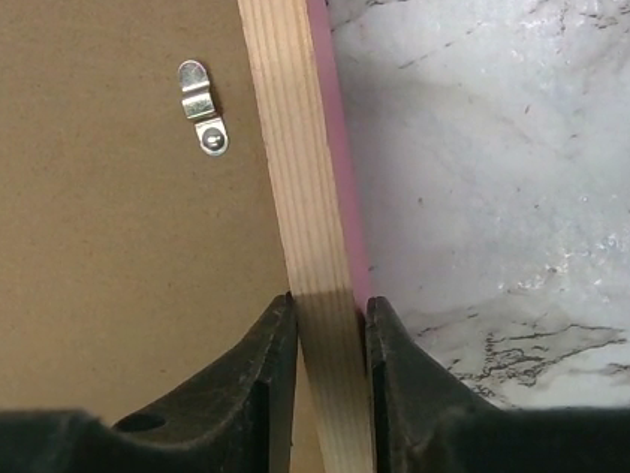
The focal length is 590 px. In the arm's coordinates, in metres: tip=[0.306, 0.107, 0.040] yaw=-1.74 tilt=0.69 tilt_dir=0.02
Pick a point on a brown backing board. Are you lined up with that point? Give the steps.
Brown backing board: pixel (75, 259)
Where the gripper would land if lowered straight down: (337, 311)
Error right in the picture ≈ -0.082 m
Error up in the picture ≈ 0.008 m
Picture right, in the arm's axes = (cos(yaw), sin(yaw)) = (cos(-1.74), sin(-1.74)) = (-0.168, -0.986)
Picture up, in the arm's axes = (-sin(yaw), cos(yaw)) = (0.986, -0.168)
Move = error right · picture right + error up · picture up = -0.082 · (-0.168, -0.986) + 0.008 · (0.986, -0.168) = (0.022, 0.080) m
Goal = tip + move = (0.306, 0.107) + (0.022, 0.080) = (0.328, 0.187) m
Distance to move = √(0.022² + 0.080²) = 0.083 m
Lined up (within 0.02 m)? 0.083 ≥ 0.02, so no
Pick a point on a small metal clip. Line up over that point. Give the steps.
Small metal clip: pixel (195, 81)
Where the gripper would land if lowered straight down: (337, 311)
Error right in the picture ≈ -0.037 m
Error up in the picture ≈ 0.058 m
Picture right, in the arm's axes = (cos(yaw), sin(yaw)) = (cos(-1.74), sin(-1.74)) = (-0.168, -0.986)
Picture up, in the arm's axes = (-sin(yaw), cos(yaw)) = (0.986, -0.168)
Move = error right · picture right + error up · picture up = -0.037 · (-0.168, -0.986) + 0.058 · (0.986, -0.168) = (0.063, 0.027) m
Goal = tip + move = (0.306, 0.107) + (0.063, 0.027) = (0.369, 0.134) m
Distance to move = √(0.063² + 0.027²) = 0.069 m
Already lined up (within 0.02 m)? 0.069 ≥ 0.02, so no
